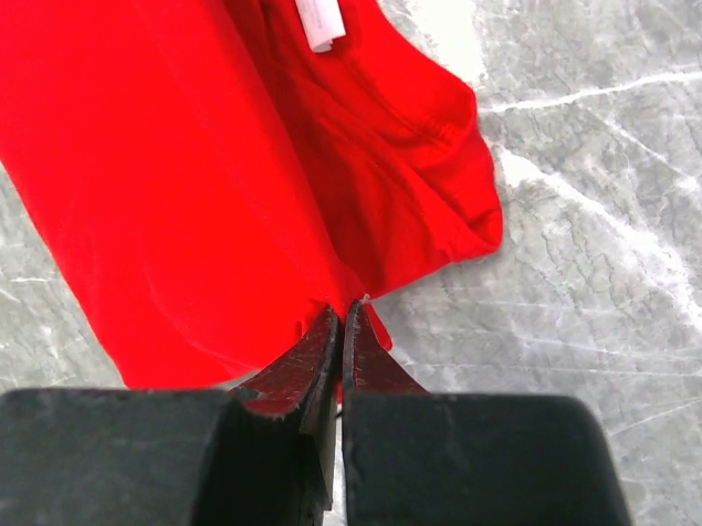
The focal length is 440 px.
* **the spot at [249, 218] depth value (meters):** 0.206
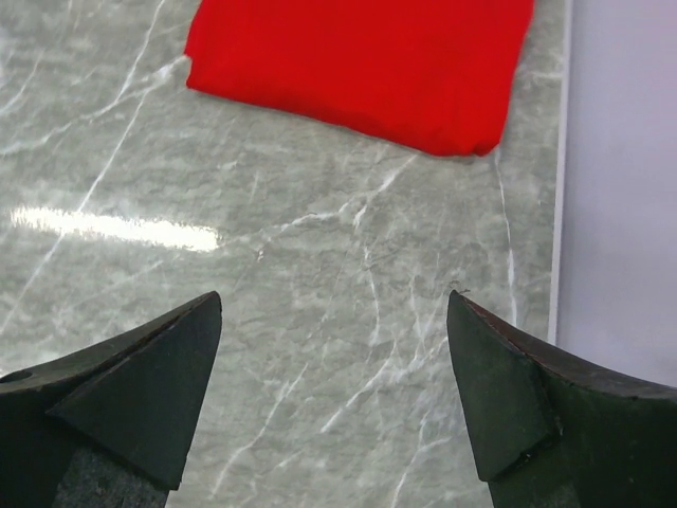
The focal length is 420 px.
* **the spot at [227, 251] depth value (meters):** 0.357
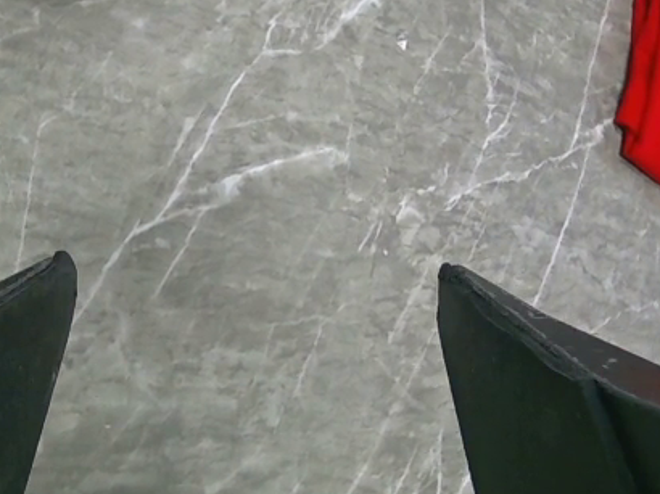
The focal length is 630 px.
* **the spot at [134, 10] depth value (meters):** 0.352
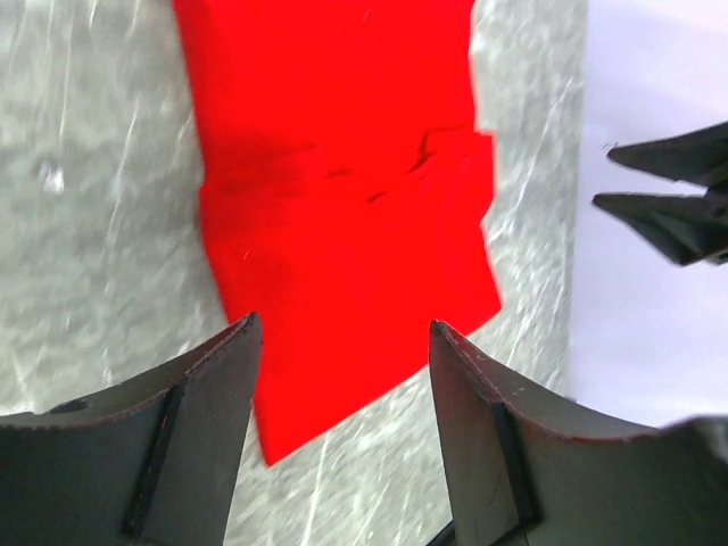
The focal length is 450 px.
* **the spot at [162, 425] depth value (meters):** 0.078
